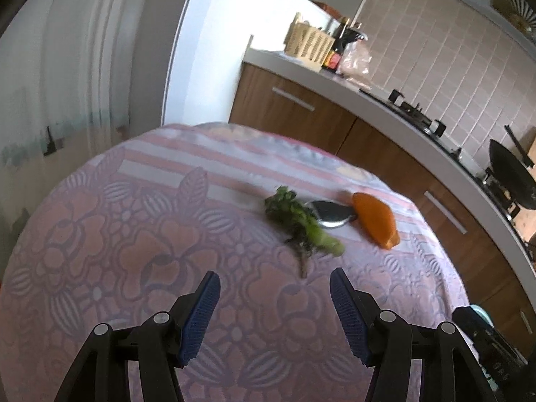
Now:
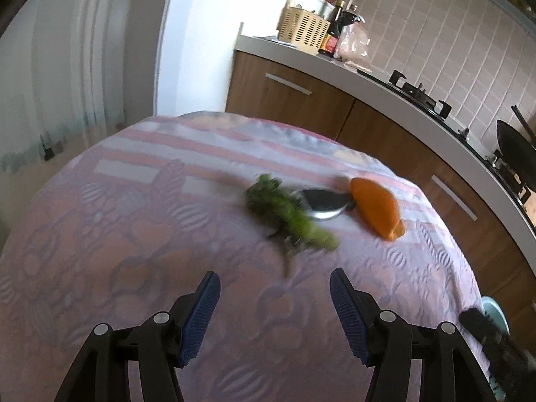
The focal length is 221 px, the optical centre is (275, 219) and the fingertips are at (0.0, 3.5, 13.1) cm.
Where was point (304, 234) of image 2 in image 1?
[316, 240]
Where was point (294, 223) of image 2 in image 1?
[308, 230]
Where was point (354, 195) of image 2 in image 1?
[356, 208]
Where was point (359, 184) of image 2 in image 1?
[360, 198]
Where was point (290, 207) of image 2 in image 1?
[305, 216]
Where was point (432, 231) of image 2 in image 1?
[423, 242]
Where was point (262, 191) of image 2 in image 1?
[281, 201]
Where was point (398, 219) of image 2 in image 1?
[394, 230]
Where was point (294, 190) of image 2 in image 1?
[306, 201]
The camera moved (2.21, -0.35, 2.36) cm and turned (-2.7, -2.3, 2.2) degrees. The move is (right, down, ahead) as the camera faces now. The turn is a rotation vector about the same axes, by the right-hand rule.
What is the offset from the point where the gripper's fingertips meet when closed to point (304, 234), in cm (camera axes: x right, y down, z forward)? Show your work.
Match in image 1: (316, 240)
Lens distortion: small
Without the rotation = (316, 240) rotated by (2.7, 2.3, -2.2) degrees = (326, 228)
Shift in x = 326 − 304 = 22 px
Pixels from centre = 326 − 275 = 51 px
Depth = (focal length × move right − pixels from centre × move ahead) ÷ shift = (221 × 2.21 − 51 × 2.36) ÷ 22 = (488.41 − 120.36) ÷ 22 = 368.05 ÷ 22 = 16.7 cm
Right of the camera = (x − centre x) × depth ÷ focal length = (304 − 275) × 16.7 ÷ 221 = 2.2 cm
Down from the camera = (y − centre y) × depth ÷ focal length = (234 − 219) × 16.7 ÷ 221 = 1.1 cm
From the fingertips = (right, down, depth) − fingertips = (2.2, 1.1, 16.7) − (0.0, 3.5, 13.1) = (2.2, -2.4, 3.6) cm
Would the fingertips close on that exact spot? no
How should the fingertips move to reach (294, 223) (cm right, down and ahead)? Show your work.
Match in image 1: (308, 230)
Lens distortion: small
Without the rotation = (308, 230) rotated by (2.7, 2.3, -2.2) degrees = (317, 218)
Shift in x = 317 − 294 = 23 px
Pixels from centre = 317 − 275 = 42 px
Depth = (focal length × move right − pixels from centre × move ahead) ÷ shift = (221 × 2.21 − 42 × 2.36) ÷ 23 = (488.41 − 99.12) ÷ 23 = 389.29 ÷ 23 = 16.9 cm
Right of the camera = (x − centre x) × depth ÷ focal length = (294 − 275) × 16.9 ÷ 221 = 1.5 cm
Down from the camera = (y − centre y) × depth ÷ focal length = (223 − 219) × 16.9 ÷ 221 = 0.3 cm
From the fingertips = (right, down, depth) − fingertips = (1.5, 0.3, 16.9) − (0.0, 3.5, 13.1) = (1.5, -3.2, 3.8) cm
Would the fingertips close on that exact spot? no
